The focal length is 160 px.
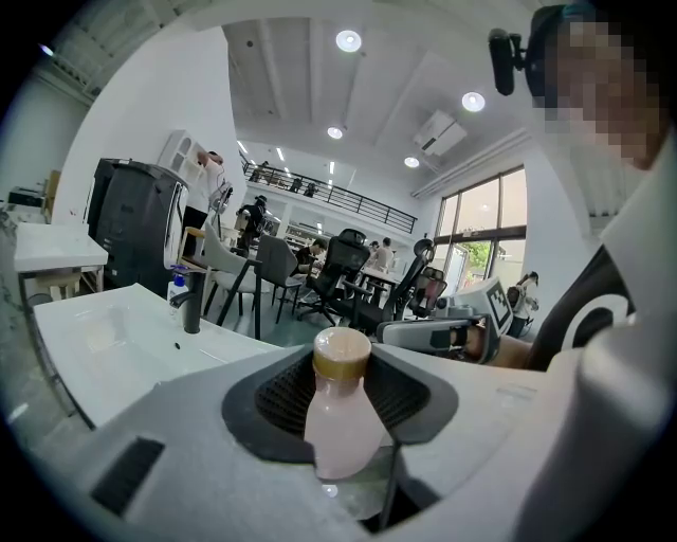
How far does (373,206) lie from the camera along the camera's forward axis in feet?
21.106

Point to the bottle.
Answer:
(343, 423)

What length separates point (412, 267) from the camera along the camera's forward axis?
1042 millimetres

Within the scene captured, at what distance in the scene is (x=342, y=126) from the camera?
4889mm

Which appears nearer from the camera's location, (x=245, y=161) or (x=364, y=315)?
(x=364, y=315)

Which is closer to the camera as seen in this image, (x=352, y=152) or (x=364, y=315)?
(x=364, y=315)

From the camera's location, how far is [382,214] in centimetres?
652.5

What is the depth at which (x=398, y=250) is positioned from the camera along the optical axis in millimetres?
7009

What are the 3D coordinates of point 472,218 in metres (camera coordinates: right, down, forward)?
(4.106, -1.498, 3.961)

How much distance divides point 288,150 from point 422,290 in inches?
278.13

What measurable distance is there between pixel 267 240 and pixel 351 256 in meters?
0.878

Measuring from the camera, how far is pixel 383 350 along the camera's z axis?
0.265ft

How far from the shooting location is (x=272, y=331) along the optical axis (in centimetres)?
135.2

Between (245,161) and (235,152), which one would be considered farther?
(245,161)

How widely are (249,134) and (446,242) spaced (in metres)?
8.915

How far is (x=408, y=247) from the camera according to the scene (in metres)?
6.680

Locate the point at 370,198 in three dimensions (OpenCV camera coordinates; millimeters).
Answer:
(1352, -2917, 6389)

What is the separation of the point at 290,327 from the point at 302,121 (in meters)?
7.281
